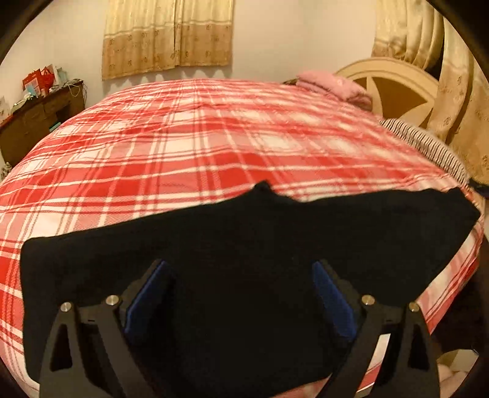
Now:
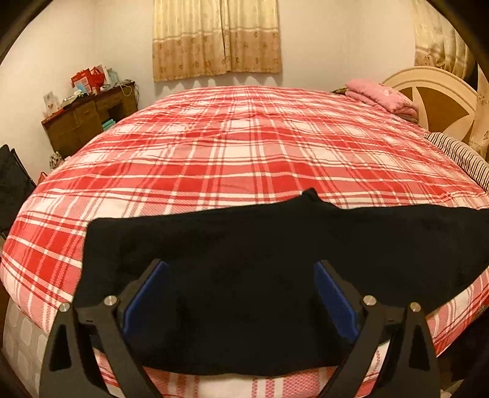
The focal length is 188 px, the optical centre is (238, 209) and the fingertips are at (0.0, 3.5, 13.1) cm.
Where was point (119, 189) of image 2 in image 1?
[53, 200]
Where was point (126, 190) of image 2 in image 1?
[61, 201]
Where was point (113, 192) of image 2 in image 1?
[48, 204]
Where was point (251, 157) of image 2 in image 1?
[195, 150]
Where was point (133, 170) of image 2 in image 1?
[69, 176]
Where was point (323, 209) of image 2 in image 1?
[284, 204]
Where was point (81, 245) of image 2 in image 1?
[19, 271]
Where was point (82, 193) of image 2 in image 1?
[20, 208]
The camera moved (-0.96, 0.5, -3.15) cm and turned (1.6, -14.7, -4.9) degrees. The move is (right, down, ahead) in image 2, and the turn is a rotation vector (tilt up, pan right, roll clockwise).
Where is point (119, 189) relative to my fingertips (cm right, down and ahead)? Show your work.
Same point in image 1: (53, 200)
Lens distortion: too large to triangulate
Estimated depth ≈ 23.4 cm
Right of the camera ≈ -17.5 cm
Down from the camera ≈ -3.0 cm
From the fingertips = (right, down, depth) - fingertips = (-17.5, -3.0, 23.4) - (0.0, 3.5, 13.1) = (-17.5, -6.5, 10.3) cm
Is that point where the fingertips would close? no
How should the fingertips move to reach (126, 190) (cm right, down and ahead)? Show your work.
Same point in image 1: (61, 201)
Lens distortion: too large to triangulate
Estimated depth ≈ 23.4 cm
Right of the camera ≈ -16.0 cm
Down from the camera ≈ -2.7 cm
From the fingertips = (right, down, depth) - fingertips = (-16.0, -2.7, 23.4) - (0.0, 3.5, 13.1) = (-16.0, -6.2, 10.3) cm
Is that point where the fingertips would close? no
